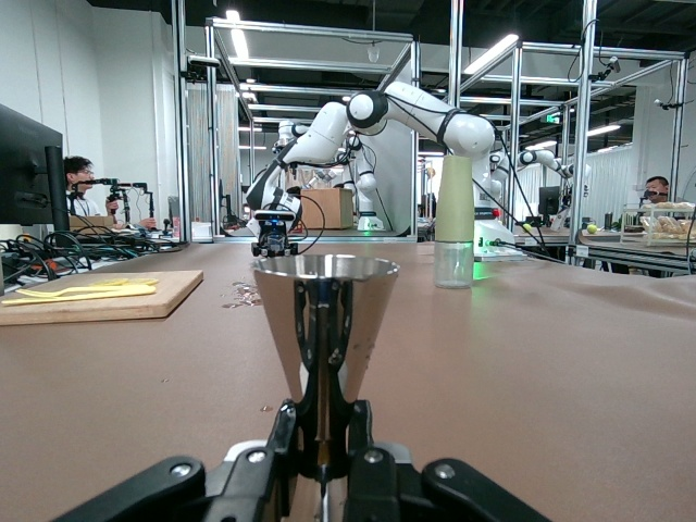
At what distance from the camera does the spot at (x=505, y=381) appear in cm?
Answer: 33.5
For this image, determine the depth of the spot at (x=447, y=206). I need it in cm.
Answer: 75.1
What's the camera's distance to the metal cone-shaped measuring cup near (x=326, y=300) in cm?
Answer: 12.0
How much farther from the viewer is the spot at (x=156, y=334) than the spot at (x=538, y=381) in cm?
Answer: 12.8
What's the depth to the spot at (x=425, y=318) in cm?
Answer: 54.0
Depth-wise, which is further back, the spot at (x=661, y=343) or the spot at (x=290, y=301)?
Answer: spot at (x=661, y=343)
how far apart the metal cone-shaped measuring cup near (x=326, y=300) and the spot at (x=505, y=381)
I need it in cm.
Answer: 26.5
